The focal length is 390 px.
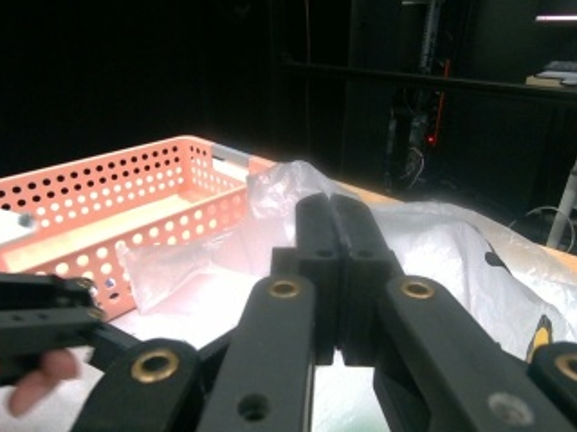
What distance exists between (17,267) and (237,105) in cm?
128.6

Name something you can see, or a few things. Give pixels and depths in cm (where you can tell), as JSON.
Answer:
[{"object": "pink perforated basket", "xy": [123, 180], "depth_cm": 51.2}, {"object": "crumpled clear plastic bag", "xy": [457, 243]}]

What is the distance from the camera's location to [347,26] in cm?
133.1

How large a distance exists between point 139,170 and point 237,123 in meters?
1.151

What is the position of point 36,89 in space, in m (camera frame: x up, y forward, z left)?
(0.330, 1.022, 0.651)

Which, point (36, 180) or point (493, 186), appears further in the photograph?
point (493, 186)

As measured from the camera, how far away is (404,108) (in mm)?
1948

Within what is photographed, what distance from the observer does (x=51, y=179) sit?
453 millimetres

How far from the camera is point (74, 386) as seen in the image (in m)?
0.281

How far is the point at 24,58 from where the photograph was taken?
984mm

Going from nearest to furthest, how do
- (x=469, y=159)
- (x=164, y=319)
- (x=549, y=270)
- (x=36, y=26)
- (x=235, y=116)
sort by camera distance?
1. (x=164, y=319)
2. (x=549, y=270)
3. (x=36, y=26)
4. (x=235, y=116)
5. (x=469, y=159)

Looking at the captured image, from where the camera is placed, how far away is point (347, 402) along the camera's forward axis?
0.845 ft

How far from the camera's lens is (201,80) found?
56.09 inches

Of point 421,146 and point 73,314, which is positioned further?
point 421,146

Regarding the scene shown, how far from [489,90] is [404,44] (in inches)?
41.66

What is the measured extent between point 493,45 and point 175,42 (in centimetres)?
136.7

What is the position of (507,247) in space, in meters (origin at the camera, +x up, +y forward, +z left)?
(-0.035, 0.431, -0.245)

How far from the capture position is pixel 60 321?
0.186m
